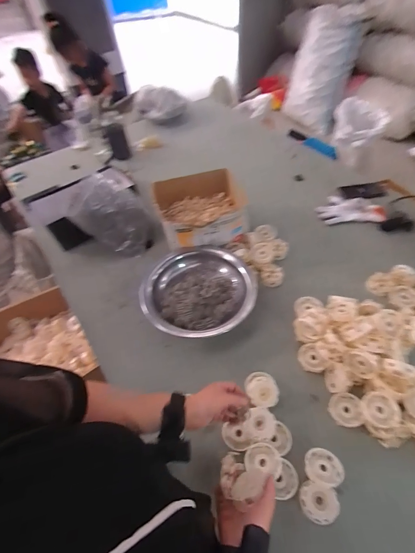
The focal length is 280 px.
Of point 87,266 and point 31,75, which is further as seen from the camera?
point 31,75

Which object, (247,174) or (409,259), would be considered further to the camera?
(247,174)

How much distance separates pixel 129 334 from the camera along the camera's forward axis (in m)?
0.766

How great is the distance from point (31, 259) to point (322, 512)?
1.707 meters

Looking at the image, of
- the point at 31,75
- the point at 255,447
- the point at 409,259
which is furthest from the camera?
the point at 31,75

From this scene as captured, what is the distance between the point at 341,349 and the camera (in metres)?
0.628

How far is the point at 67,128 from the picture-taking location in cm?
193.5

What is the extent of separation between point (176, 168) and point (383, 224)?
0.920 m

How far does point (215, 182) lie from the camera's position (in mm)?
996

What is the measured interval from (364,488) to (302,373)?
0.291 metres

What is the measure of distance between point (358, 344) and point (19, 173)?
1.567 meters

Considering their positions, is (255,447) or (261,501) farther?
(255,447)

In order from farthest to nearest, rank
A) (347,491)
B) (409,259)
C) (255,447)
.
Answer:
(409,259) → (347,491) → (255,447)

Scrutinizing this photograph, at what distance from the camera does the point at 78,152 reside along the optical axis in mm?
1421

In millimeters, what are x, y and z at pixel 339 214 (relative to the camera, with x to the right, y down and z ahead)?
(472, -218, 1014)

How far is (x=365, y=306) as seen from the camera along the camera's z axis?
28.67 inches

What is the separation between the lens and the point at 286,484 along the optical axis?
52.9 centimetres

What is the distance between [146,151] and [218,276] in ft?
2.869

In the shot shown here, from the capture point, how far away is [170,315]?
0.757 m

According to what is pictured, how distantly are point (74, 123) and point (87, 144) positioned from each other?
61.3cm

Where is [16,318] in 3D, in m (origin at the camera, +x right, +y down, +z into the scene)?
(-0.903, 0.202, 1.348)

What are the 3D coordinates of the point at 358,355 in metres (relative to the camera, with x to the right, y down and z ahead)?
(0.342, 0.180, 0.628)

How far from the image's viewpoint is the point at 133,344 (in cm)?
73.5
